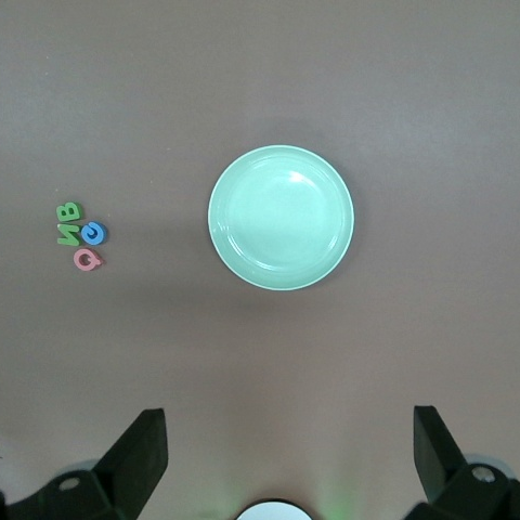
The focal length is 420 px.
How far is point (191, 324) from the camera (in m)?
0.630
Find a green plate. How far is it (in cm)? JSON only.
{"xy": [280, 203], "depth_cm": 58.8}
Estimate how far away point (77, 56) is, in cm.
55.7
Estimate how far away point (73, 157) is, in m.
0.583
